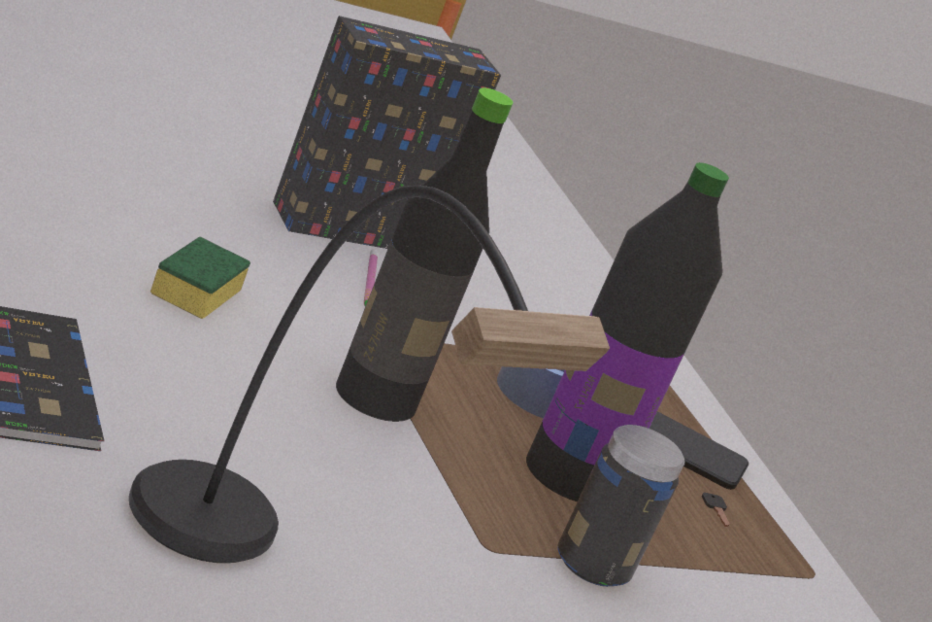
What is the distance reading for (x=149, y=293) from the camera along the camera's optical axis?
1658 mm

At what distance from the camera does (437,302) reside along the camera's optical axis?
1.559 metres

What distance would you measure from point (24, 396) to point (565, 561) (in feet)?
1.480

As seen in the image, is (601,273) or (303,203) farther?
(601,273)

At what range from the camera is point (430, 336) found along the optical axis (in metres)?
1.577

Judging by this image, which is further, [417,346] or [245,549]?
[417,346]

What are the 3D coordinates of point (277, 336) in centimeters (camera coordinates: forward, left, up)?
(129.3, 13.3, -1.8)

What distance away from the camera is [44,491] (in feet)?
4.385

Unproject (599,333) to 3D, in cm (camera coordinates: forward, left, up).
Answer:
(106.8, -7.8, -1.3)

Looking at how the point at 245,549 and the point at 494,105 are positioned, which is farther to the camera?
the point at 494,105

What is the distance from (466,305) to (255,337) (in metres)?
0.295

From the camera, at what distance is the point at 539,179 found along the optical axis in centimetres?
228.4

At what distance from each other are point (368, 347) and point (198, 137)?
1.710ft

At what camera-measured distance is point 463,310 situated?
186.8 cm

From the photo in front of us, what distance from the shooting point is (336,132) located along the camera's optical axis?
183.8 cm

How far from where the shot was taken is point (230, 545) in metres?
1.331

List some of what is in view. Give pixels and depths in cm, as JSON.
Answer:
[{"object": "box", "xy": [377, 126], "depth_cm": 185.0}, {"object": "bottle", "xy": [638, 331], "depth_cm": 153.4}]

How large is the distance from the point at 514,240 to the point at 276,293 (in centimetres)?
41.2
